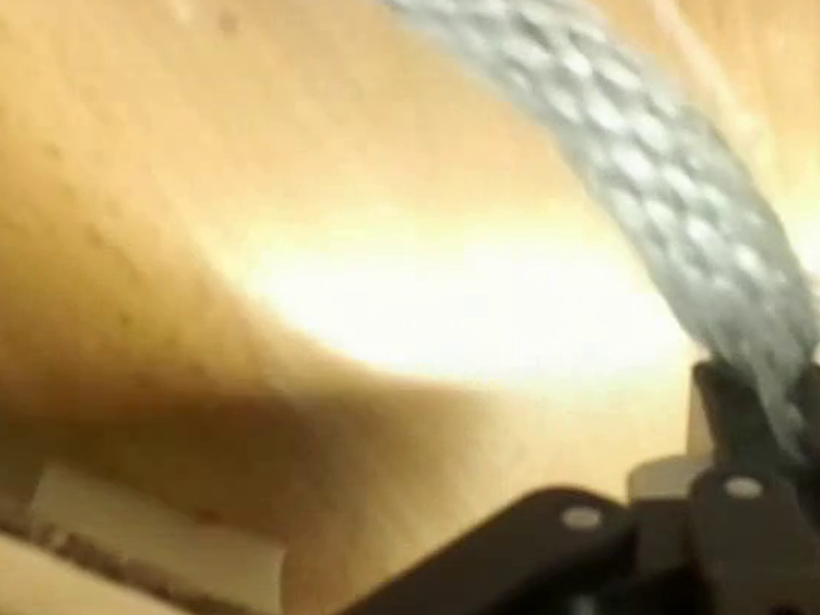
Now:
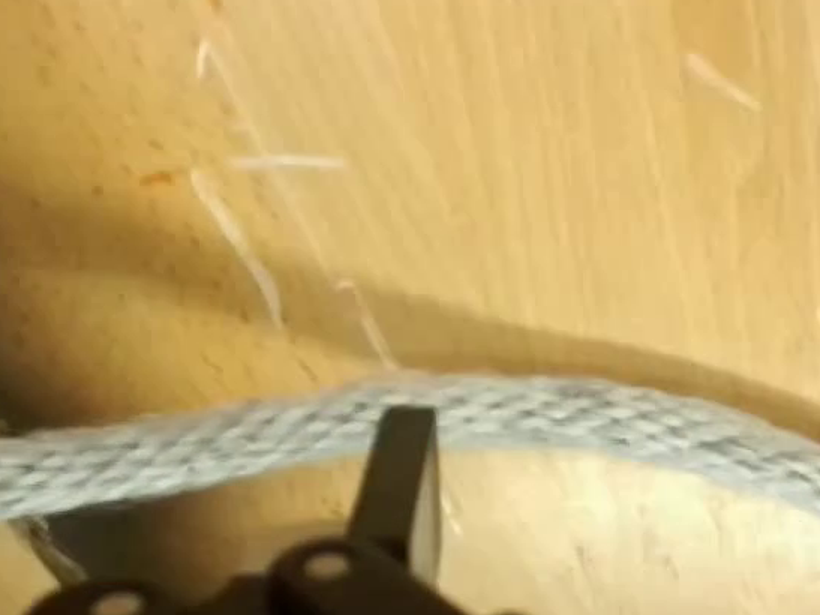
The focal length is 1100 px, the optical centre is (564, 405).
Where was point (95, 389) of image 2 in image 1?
out of view
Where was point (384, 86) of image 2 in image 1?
out of view
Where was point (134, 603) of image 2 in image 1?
on the gripper
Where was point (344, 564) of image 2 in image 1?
on the gripper
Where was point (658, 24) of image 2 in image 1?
out of view
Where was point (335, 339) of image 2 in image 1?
out of view
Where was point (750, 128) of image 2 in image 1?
out of view
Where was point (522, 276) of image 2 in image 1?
out of view
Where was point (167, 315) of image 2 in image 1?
out of view
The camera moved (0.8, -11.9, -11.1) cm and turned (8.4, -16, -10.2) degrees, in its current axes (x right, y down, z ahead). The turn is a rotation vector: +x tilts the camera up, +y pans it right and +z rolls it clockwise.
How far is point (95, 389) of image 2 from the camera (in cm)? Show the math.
In image 1: out of view, so can't triangulate
Depth: about 30.4 cm
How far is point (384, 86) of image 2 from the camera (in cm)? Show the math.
In image 1: out of view, so can't triangulate
Depth: about 25.6 cm
